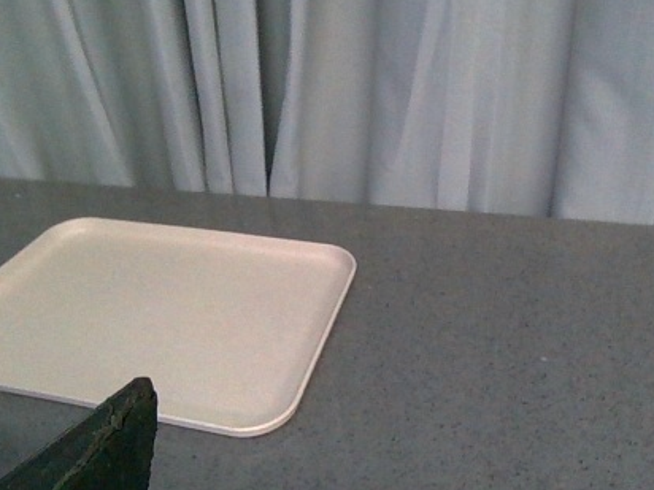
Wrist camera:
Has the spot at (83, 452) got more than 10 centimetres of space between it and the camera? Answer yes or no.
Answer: No.
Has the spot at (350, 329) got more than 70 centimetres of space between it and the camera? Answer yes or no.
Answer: No.
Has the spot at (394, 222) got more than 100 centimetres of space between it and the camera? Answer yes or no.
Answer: No.
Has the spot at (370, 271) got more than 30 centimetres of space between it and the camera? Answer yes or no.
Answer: Yes.
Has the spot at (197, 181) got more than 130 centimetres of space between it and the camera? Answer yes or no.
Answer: No.
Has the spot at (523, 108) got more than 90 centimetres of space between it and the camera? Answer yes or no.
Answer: No.
